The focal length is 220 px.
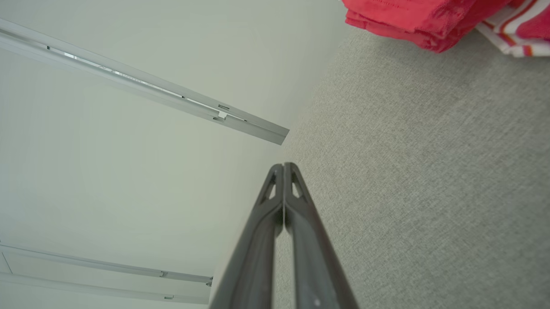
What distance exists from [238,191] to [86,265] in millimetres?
937

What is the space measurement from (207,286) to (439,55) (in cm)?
150.2

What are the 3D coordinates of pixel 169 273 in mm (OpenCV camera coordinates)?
(-599, 674, 1260)

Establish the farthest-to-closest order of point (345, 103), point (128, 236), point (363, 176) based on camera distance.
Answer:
point (128, 236), point (345, 103), point (363, 176)

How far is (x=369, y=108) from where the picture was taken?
228 millimetres

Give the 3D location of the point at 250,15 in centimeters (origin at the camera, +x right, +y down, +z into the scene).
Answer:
(-6.4, -36.9, 58.0)

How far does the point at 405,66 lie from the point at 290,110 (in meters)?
0.56

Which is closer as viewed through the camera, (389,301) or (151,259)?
(389,301)

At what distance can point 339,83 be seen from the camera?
0.999 ft

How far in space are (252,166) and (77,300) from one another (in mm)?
880

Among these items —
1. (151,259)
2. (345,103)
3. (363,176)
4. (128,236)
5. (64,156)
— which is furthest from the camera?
(151,259)

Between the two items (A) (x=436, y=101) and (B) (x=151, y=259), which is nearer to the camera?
(A) (x=436, y=101)

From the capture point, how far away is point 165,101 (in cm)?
69.9

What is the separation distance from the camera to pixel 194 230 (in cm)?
107.0

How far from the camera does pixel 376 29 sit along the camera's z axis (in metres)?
0.18

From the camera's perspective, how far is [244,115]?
75.0 cm

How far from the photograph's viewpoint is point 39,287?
0.82m

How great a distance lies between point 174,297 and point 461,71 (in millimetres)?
1225

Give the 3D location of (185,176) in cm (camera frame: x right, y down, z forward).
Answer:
(-34.9, 8.7, 87.9)

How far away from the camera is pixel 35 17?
0.54 meters

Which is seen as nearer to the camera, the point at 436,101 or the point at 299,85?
the point at 436,101

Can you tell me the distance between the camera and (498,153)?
0.12 m

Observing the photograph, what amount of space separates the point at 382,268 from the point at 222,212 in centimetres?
92.5
